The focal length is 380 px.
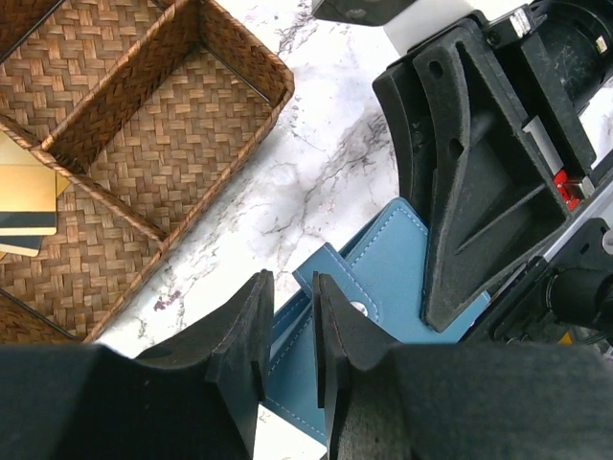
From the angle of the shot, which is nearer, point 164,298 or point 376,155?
point 164,298

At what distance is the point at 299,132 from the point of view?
1.146ft

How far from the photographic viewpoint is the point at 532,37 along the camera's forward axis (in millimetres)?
144

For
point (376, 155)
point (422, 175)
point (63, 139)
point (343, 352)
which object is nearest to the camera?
point (343, 352)

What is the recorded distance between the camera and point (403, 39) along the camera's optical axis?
0.189 metres

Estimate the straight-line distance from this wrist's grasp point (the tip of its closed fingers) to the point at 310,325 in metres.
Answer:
0.021

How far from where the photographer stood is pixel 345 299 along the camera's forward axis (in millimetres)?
113

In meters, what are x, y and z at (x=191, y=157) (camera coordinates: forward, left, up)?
(0.324, 0.102, 0.066)

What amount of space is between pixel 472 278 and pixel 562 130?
0.073 meters

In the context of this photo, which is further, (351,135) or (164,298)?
(351,135)

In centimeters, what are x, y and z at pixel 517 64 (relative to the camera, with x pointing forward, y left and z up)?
(14.8, -8.3, 6.8)

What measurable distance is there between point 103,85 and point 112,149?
0.080 meters

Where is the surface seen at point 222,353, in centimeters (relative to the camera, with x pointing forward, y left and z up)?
(7.5, 1.7, -2.4)

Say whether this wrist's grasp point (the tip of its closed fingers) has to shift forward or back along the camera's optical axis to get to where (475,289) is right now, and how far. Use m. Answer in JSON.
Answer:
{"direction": "forward", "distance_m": 0.023}

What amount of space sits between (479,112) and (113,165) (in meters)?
0.278

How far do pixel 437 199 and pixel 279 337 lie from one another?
0.091 m

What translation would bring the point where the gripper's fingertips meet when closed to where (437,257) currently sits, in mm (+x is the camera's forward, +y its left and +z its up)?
(15, -63, 9)

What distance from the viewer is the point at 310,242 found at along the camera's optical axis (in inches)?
13.87

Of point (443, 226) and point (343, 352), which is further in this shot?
point (443, 226)

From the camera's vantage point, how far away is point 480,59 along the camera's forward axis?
0.144 m

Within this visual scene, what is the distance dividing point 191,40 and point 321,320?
0.943 ft

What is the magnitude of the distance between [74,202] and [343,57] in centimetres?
27.3

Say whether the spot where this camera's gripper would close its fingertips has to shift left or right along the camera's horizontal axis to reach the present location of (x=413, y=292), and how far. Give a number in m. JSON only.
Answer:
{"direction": "right", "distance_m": 0.053}

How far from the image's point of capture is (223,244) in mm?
332

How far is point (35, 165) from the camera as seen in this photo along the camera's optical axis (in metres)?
0.291

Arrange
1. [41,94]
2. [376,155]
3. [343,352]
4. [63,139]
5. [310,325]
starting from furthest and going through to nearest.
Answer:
[376,155]
[41,94]
[63,139]
[310,325]
[343,352]

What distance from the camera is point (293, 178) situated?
0.348 metres
